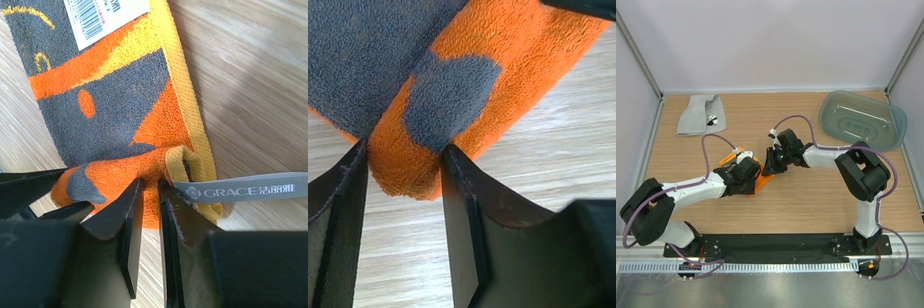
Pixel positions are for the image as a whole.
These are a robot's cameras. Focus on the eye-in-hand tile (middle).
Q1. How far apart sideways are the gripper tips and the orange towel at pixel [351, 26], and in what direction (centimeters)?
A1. Approximately 2.0 centimeters to the left.

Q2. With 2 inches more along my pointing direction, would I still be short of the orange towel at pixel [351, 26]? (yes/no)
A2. No.

